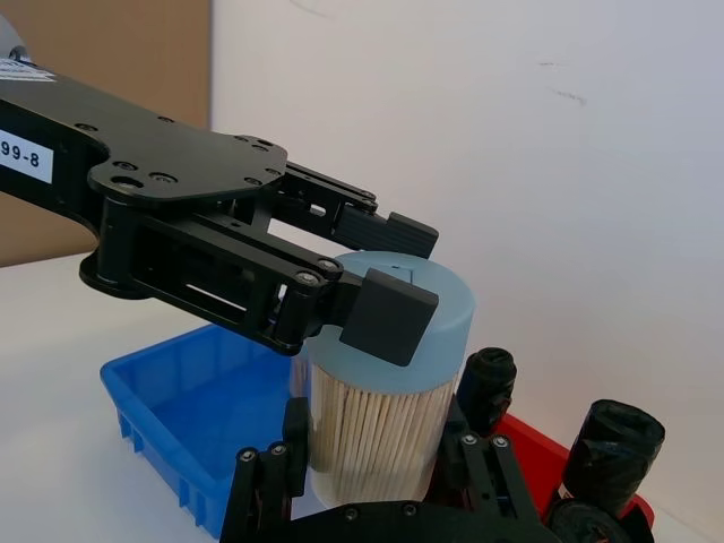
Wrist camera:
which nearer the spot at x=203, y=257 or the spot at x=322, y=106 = The spot at x=203, y=257
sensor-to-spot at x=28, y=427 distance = 40.8cm
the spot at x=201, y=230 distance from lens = 9.7cm
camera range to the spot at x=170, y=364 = 43.5cm
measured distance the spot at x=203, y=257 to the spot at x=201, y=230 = 0.6cm
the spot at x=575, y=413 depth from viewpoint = 47.9cm
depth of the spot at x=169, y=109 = 72.1cm
